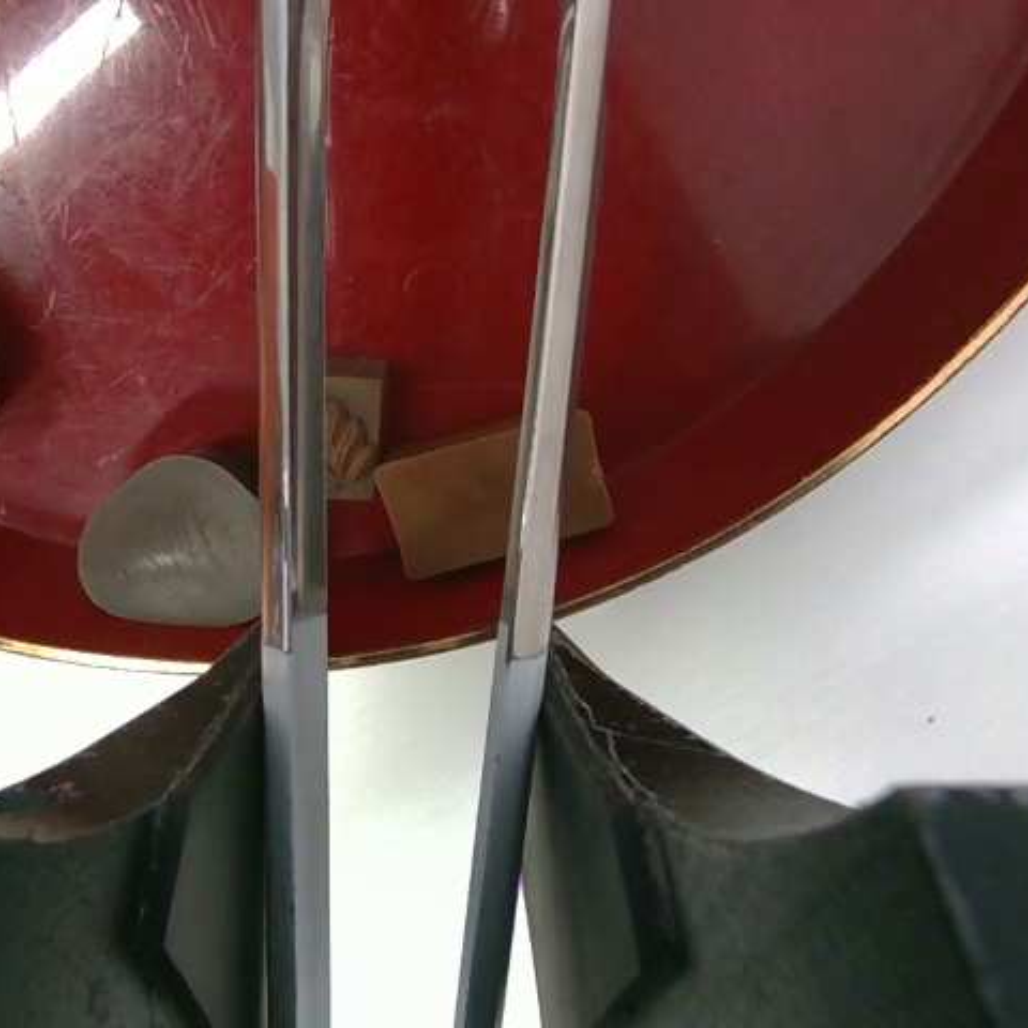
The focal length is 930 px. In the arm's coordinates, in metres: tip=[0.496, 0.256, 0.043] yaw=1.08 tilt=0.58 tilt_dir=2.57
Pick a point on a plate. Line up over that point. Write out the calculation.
Plate: at (795, 215)
Where the gripper would land: (401, 601)
Offset right in the image ≈ 0.066 m
Offset up in the image ≈ 0.063 m
Image right, in the arm's axes = (cos(yaw), sin(yaw)) = (cos(1.08), sin(1.08)) = (0.471, 0.882)
Image up, in the arm's axes = (-sin(yaw), cos(yaw)) = (-0.882, 0.471)
Move = offset right × image right + offset up × image up = 0.066 × (0.471, 0.882) + 0.063 × (-0.882, 0.471) = (-0.024, 0.088) m
Goal = tip + move = (0.496, 0.256) + (-0.024, 0.088) = (0.472, 0.344) m
Length of the move = √((-0.024)² + 0.088²) = 0.091 m
Lined up before moving (within 0.02 m)? 0.091 ≥ 0.02, so no
